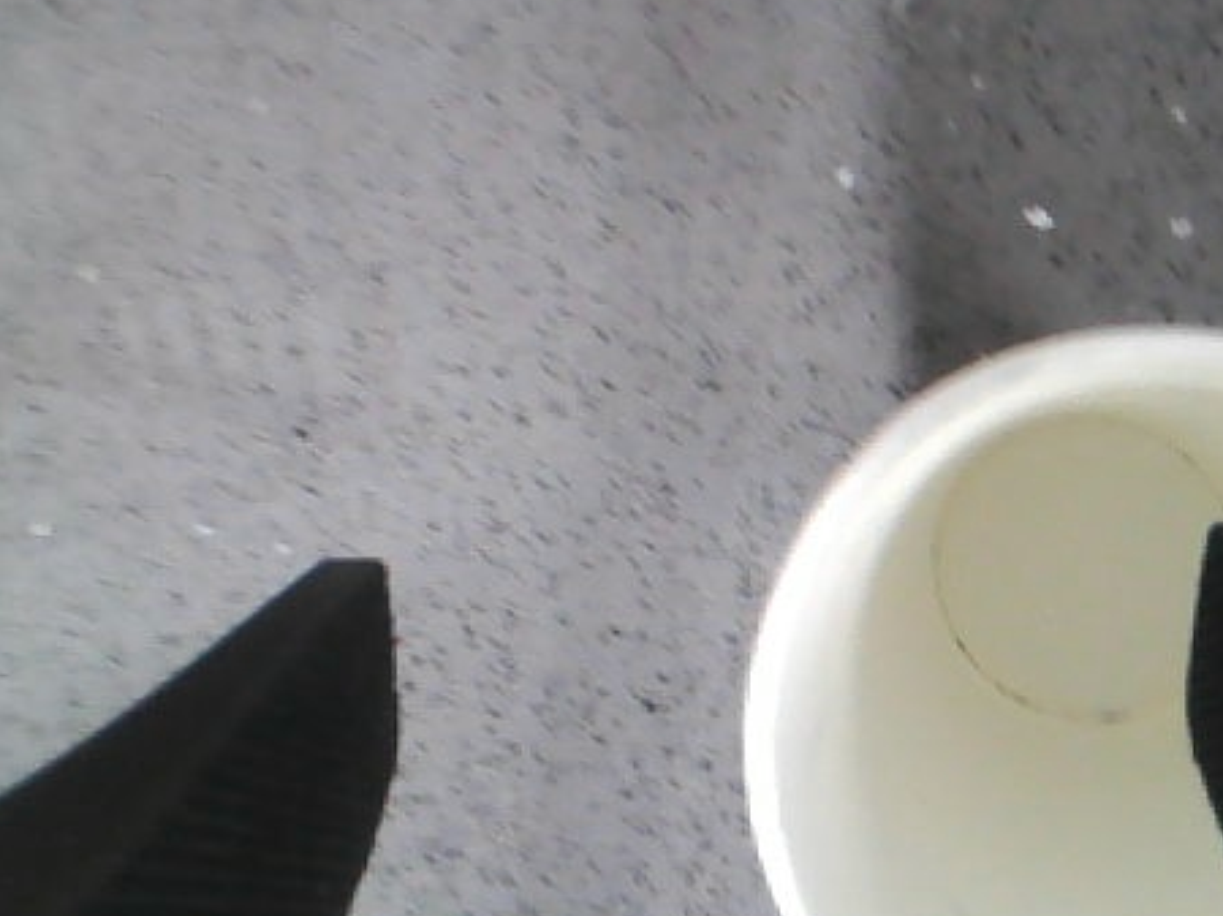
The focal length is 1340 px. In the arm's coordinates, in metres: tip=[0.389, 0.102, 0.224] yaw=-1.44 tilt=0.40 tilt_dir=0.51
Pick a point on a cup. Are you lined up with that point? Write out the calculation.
Cup: pixel (990, 539)
Where the gripper would land: (821, 573)
Error right in the picture ≈ 0.020 m
Error up in the picture ≈ -0.020 m (as if seen from straight overhead; perspective puts the point's pixel above the landing spot)
Picture right, in the arm's axes = (cos(yaw), sin(yaw)) = (cos(-1.44), sin(-1.44)) = (0.130, -0.991)
Picture up, in the arm's axes = (-sin(yaw), cos(yaw)) = (0.991, 0.130)
Move = error right × picture right + error up × picture up = 0.020 × (0.130, -0.991) + (-0.020) × (0.991, 0.130) = (-0.017, -0.022) m
Goal = tip + move = (0.389, 0.102) + (-0.017, -0.022) = (0.372, 0.080) m
Distance to move = √((-0.017)² + (-0.022)²) = 0.028 m
Lined up (within 0.02 m)? 0.028 ≥ 0.02, so no
